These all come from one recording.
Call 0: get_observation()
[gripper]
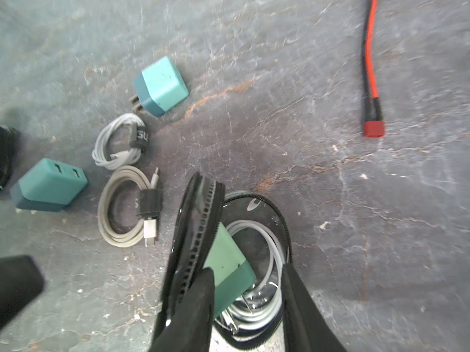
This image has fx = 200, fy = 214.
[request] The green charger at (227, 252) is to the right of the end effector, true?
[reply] No
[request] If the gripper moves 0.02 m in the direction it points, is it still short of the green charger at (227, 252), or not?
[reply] Yes
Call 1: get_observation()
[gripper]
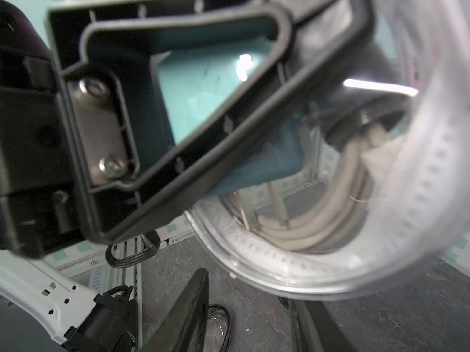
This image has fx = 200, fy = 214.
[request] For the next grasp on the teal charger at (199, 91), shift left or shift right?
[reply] left
